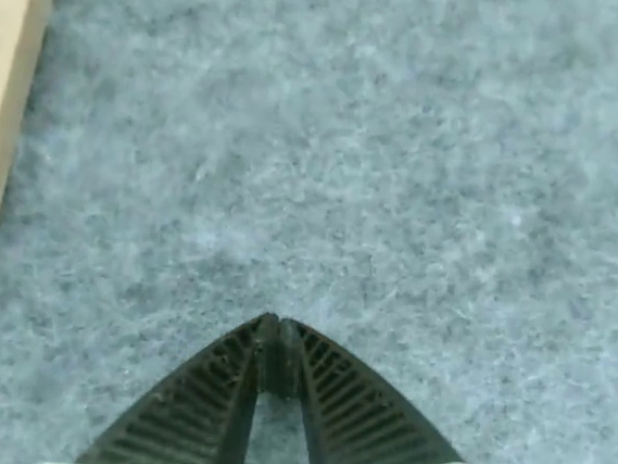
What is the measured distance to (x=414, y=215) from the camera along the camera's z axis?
0.401 feet

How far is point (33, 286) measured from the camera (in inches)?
4.91

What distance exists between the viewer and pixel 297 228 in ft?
0.405

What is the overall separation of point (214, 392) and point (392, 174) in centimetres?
6.7

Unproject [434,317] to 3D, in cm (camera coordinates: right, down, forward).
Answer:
(3.1, 2.1, 12.1)

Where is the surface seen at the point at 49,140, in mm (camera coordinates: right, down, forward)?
(-67, -23, 127)

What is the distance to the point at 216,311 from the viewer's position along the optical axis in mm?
123

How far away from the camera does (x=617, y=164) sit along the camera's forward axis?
0.395 feet

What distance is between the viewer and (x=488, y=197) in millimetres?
121

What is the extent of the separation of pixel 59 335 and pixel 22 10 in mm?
80

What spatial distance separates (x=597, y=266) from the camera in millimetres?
120

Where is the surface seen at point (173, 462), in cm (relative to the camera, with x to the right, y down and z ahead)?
(-2.2, 3.7, 7.9)

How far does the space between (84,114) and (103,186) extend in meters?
0.019

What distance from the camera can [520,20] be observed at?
0.124 metres

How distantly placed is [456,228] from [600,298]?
38 millimetres

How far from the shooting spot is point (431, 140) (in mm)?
123

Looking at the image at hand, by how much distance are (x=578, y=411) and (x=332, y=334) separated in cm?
6.2

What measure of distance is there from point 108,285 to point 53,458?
4.5cm
